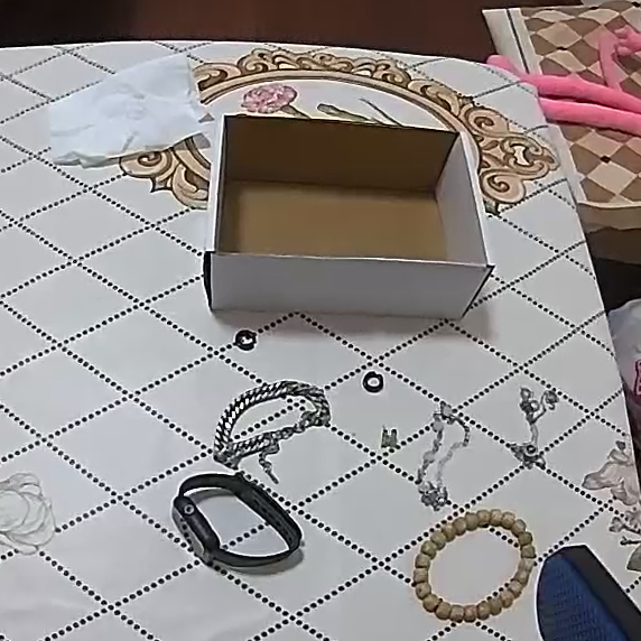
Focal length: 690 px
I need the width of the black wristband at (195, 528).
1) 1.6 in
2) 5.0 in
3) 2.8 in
3)
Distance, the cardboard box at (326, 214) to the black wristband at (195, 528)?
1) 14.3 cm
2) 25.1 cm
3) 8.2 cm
2)
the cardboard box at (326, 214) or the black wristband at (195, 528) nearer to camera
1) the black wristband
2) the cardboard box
1)
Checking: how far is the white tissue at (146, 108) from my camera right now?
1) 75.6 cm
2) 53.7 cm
2)
